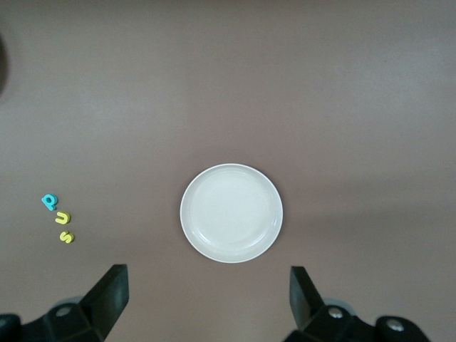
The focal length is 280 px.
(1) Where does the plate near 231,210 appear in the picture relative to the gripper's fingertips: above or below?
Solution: above
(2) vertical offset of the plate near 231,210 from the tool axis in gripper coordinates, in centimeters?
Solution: down: 6.1 centimeters
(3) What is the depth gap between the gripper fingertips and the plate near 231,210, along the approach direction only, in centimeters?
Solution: roughly 38.1 centimeters
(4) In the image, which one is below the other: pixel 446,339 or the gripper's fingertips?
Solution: pixel 446,339
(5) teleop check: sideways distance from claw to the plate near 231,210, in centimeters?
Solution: right: 1.9 centimeters
